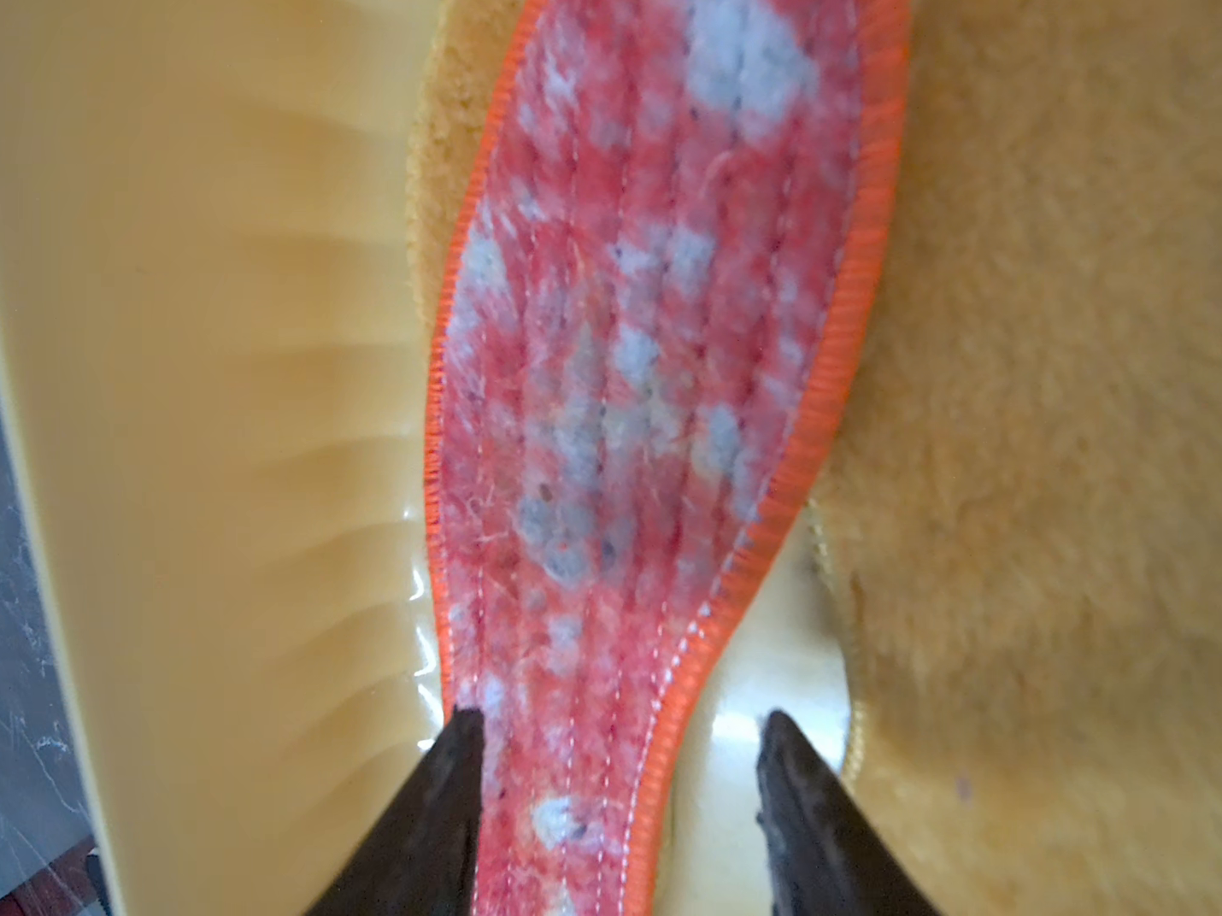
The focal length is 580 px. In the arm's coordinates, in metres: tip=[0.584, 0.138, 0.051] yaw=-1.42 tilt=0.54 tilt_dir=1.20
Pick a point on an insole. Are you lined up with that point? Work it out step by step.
Insole: pixel (671, 241)
Spot straight below the gripper: (647, 693)
Gap right in the picture ≈ 0.004 m
Gap up in the picture ≈ 0.074 m
Picture right, in the arm's axes = (cos(yaw), sin(yaw)) = (cos(-1.42), sin(-1.42)) = (0.150, -0.989)
Picture up, in the arm's axes = (-sin(yaw), cos(yaw)) = (0.989, 0.150)
Move = gap right × picture right + gap up × picture up = 0.004 × (0.150, -0.989) + 0.074 × (0.989, 0.150) = (0.074, 0.007) m
New position = tip + move = (0.584, 0.138) + (0.074, 0.007) = (0.658, 0.145) m
Distance to move = √(0.074² + 0.007²) = 0.074 m
Lined up (within 0.02 m)? 0.074 ≥ 0.02, so no
